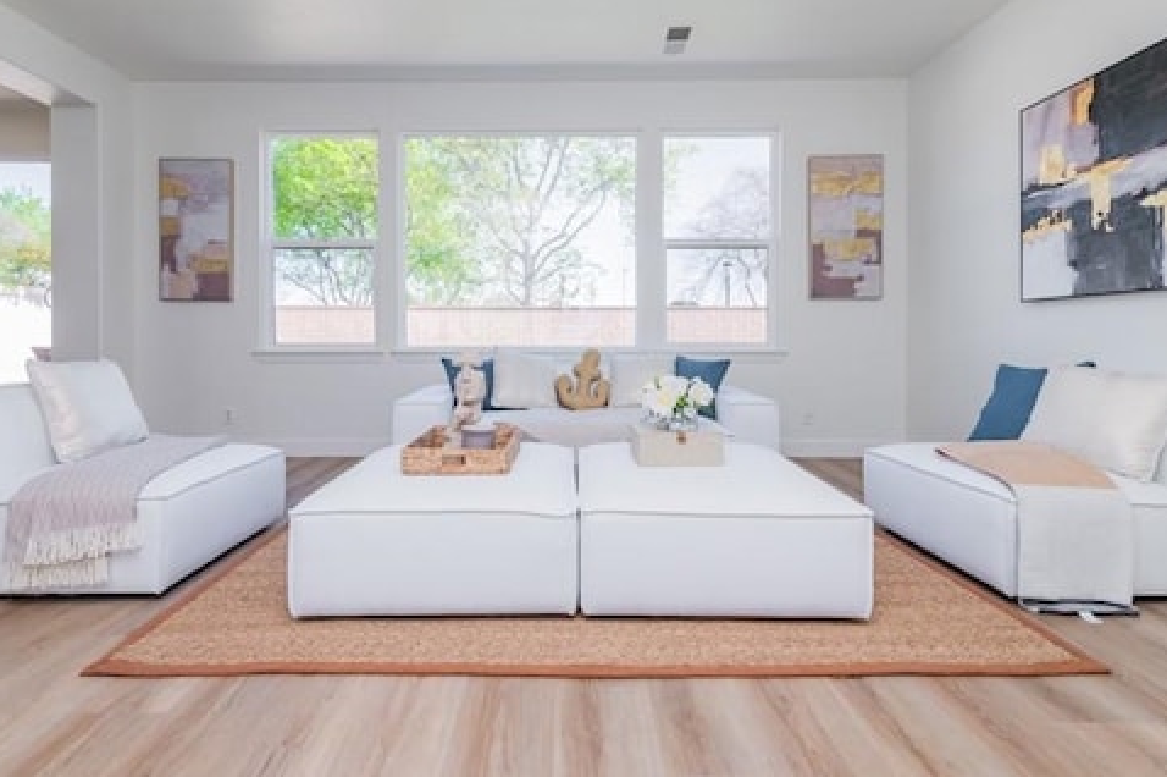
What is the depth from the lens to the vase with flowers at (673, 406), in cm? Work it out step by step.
Opposite edges: (640, 402), (714, 402)
Physical span across the view: about 28.9 cm
Apparent span = 714 - 640 = 74 px
Focal length: about 680 px
Depth = focal length * physical span / apparent span = 680 * 28.9 / 74 = 265.6 cm
